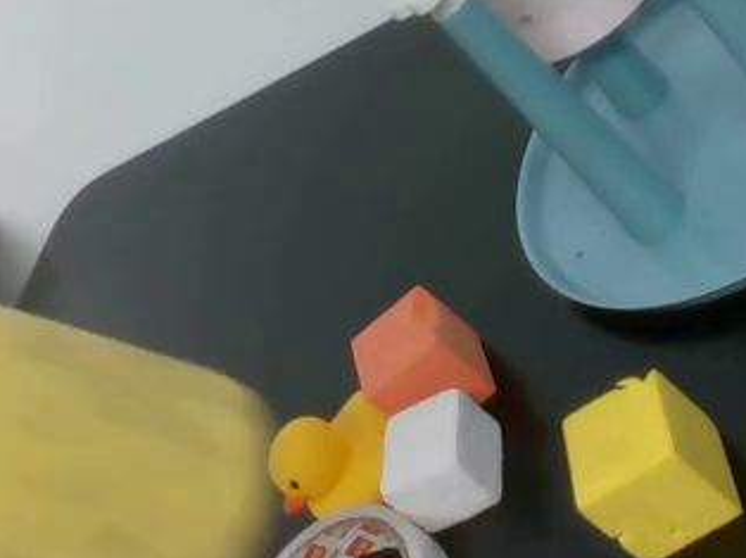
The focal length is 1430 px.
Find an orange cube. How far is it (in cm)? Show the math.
Pixel: (419, 352)
Edge pixels: (378, 405), (470, 326)
Size in the image = sqrt((470 - 378)^2 + (405 - 326)^2) = 121 px
Real size ≈ 4.6 cm
Distance from the camera = focal length * real size / size in the image = 1430 * 4.6 / 121 = 54.4 cm
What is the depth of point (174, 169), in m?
0.859
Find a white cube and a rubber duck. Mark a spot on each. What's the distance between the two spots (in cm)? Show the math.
White cube: pixel (440, 478), depth ≈ 48.0 cm
Rubber duck: pixel (324, 464), depth ≈ 52.3 cm
Offset across the image ≈ 4.3 cm
Depth offset = 52.3 - 48.0 = 4.3 cm
Total distance = sqrt(offset across the image^2 + depth offset^2) = sqrt(4.3^2 + 4.3^2) = 6.1 cm
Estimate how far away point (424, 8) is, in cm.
43.7
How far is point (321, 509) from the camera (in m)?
0.526
